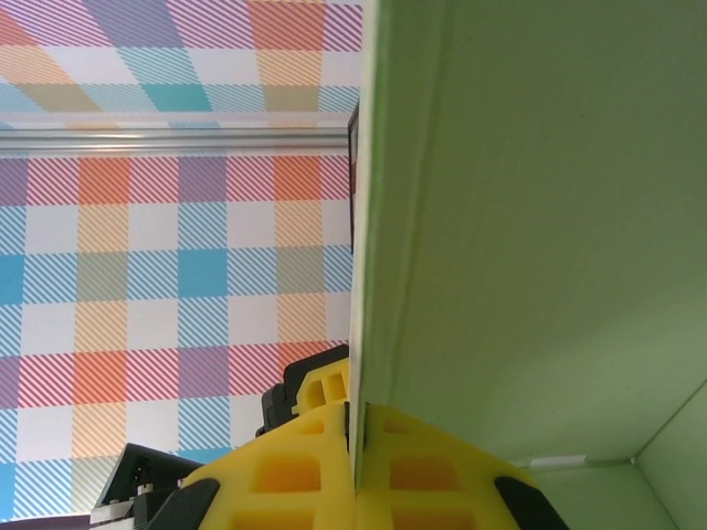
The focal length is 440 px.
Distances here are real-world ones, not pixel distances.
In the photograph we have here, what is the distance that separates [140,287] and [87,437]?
267mm

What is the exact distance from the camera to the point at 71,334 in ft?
2.45

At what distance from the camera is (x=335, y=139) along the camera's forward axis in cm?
81.0

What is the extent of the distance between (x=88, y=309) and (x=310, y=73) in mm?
551

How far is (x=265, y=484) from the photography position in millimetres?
69

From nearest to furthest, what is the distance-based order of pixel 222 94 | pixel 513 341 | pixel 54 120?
pixel 513 341 → pixel 222 94 → pixel 54 120

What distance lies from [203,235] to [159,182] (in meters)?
0.13

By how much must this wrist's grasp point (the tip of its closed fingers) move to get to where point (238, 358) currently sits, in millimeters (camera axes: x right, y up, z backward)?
(-197, -127, -674)

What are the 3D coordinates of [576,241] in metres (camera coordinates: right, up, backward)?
(0.046, 0.005, -0.087)

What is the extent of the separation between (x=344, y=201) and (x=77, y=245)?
48.4 centimetres

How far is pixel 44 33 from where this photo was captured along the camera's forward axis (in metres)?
0.52

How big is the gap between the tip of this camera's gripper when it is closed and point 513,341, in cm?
4.4

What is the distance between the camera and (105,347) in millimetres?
750

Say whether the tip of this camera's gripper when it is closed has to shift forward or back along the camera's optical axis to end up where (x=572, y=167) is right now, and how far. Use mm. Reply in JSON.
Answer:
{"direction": "back", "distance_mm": 17}

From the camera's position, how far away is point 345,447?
0.234ft

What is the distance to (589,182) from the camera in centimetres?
7.8

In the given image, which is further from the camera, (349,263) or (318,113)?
(349,263)

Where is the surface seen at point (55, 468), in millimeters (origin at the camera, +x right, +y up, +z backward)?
(-491, -339, -721)

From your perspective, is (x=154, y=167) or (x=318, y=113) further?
(x=154, y=167)

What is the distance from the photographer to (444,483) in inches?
2.65

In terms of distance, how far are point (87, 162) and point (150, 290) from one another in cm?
26.4

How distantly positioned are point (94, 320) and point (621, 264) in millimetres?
834

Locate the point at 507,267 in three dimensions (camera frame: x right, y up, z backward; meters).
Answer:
(0.032, 0.000, -0.088)

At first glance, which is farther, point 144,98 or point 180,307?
point 180,307

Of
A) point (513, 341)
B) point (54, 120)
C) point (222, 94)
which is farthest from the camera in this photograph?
point (54, 120)

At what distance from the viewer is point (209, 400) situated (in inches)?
29.68

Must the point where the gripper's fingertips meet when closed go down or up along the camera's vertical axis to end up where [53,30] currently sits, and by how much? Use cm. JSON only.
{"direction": "up", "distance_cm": 31.4}
